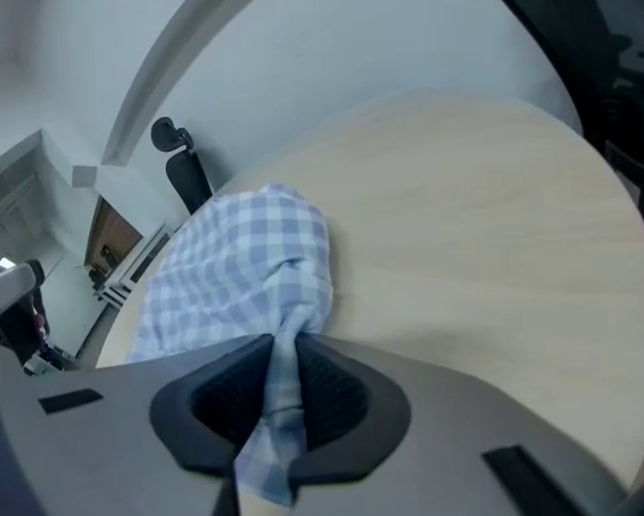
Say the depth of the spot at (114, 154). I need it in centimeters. 95.2cm
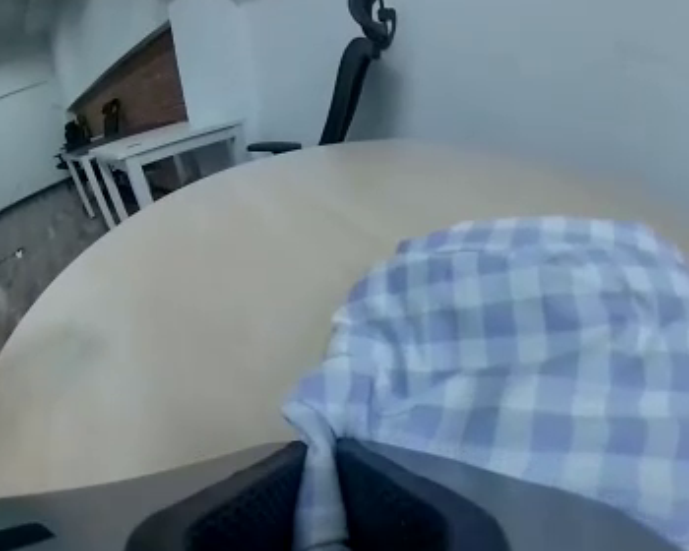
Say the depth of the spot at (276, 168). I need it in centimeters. 50.4cm
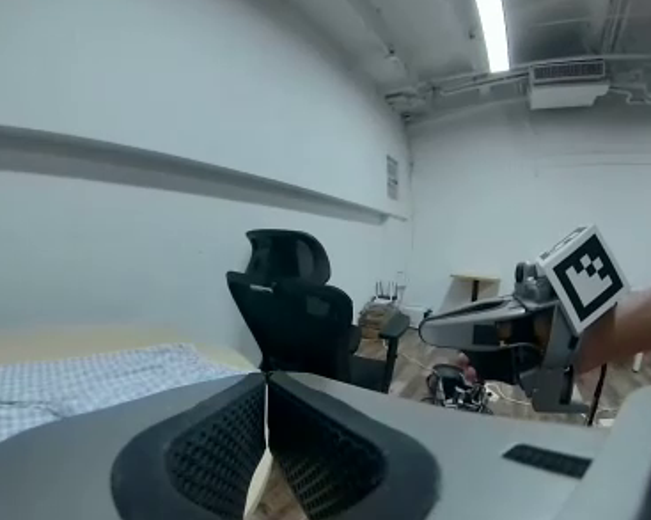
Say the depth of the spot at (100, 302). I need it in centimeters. 98.5cm
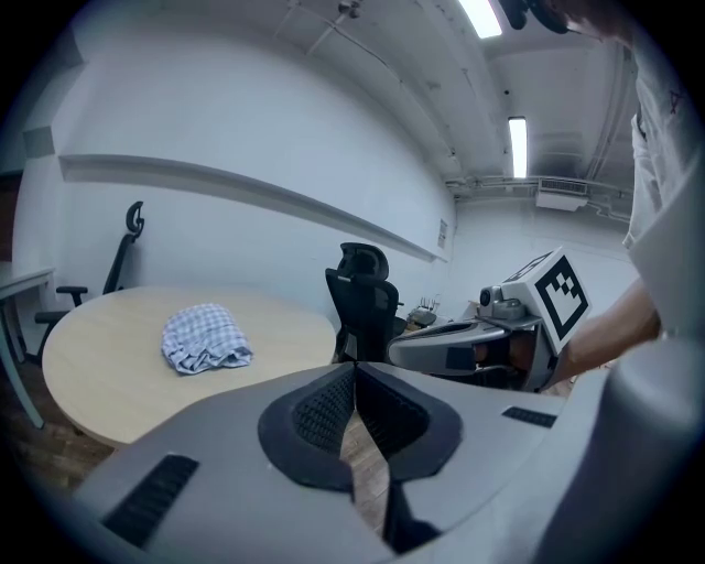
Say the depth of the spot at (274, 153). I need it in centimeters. 101.2cm
